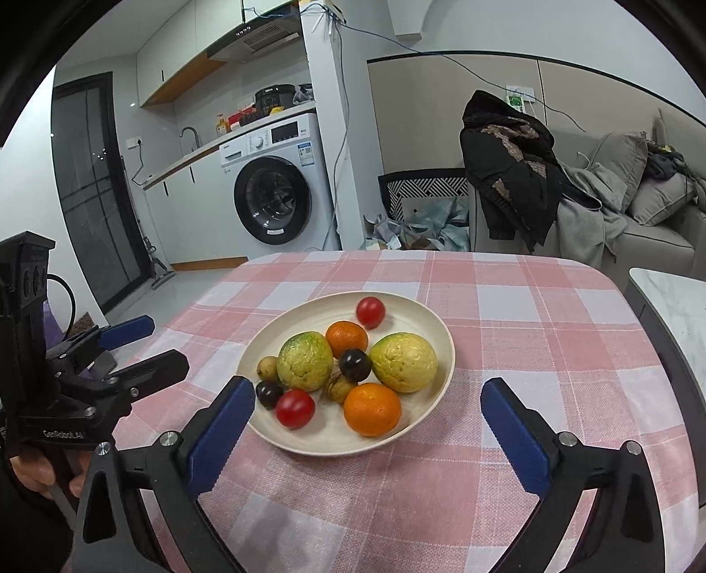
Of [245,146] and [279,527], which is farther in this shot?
[245,146]

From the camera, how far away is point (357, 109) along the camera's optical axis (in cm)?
117.5

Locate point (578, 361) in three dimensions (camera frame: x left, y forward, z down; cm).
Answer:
(-20.9, 18.3, 6.6)

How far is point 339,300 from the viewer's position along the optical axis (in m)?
0.31

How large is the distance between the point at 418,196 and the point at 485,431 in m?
1.59

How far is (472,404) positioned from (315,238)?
123.9cm

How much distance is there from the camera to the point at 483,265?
36.6 cm

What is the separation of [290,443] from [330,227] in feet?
3.97

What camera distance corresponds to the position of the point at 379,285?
14.52 inches

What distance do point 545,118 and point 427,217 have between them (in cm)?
98.0

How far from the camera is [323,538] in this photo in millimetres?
114

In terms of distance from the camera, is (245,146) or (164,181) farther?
(164,181)

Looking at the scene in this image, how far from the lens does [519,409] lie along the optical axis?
0.07 meters

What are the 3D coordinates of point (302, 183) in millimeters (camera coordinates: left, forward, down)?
(235, 1187, -474)

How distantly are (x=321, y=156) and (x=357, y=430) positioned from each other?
1.23 metres

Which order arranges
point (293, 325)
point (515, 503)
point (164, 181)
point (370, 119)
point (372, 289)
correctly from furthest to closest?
point (164, 181) → point (370, 119) → point (372, 289) → point (293, 325) → point (515, 503)

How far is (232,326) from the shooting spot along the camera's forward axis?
0.35 meters

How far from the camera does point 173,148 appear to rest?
190.1cm

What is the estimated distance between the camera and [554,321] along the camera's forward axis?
23.7cm

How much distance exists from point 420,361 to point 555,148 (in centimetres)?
160.1

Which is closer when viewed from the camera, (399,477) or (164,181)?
(399,477)

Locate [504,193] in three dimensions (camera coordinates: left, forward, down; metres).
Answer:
(-0.442, 0.692, -0.284)

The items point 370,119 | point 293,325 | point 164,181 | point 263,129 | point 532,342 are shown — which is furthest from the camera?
point 164,181
